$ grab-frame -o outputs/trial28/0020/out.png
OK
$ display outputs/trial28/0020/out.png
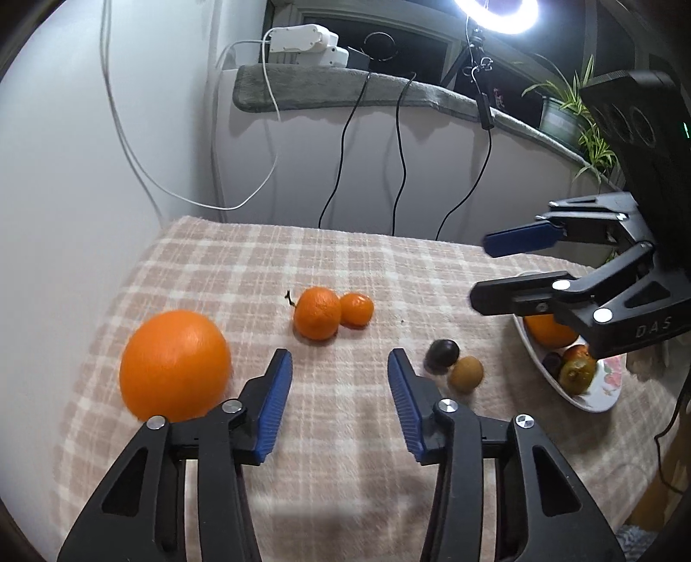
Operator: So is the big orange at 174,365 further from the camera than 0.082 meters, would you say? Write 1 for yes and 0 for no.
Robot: 1
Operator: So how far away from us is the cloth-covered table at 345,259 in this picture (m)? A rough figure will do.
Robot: 0.26 meters.
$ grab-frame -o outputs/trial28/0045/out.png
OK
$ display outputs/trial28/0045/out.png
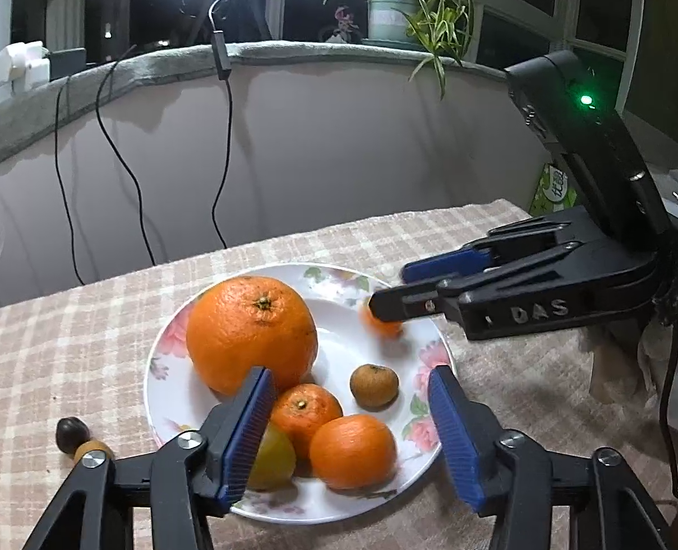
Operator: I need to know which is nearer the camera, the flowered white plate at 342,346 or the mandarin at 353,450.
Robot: The mandarin.
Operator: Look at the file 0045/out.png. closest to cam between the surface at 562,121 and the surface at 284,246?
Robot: The surface at 562,121.
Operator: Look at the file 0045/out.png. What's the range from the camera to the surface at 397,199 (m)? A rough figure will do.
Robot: 0.61 meters.
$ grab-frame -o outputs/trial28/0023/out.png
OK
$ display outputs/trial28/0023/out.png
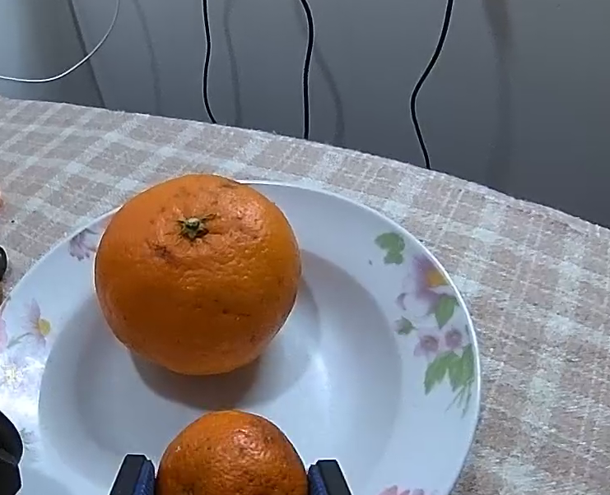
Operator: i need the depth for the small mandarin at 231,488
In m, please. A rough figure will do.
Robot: 0.10 meters.
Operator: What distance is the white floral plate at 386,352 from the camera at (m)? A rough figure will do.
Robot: 0.17 meters.
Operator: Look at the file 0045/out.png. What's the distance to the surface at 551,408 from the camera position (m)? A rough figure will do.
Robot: 0.19 meters.
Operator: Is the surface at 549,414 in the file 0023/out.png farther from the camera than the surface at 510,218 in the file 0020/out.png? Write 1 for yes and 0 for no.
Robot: 0
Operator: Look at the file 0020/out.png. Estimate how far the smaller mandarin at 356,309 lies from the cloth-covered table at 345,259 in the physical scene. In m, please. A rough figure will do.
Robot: 0.08 meters.
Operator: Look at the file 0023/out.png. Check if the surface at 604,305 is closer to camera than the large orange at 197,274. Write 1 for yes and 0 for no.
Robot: 0
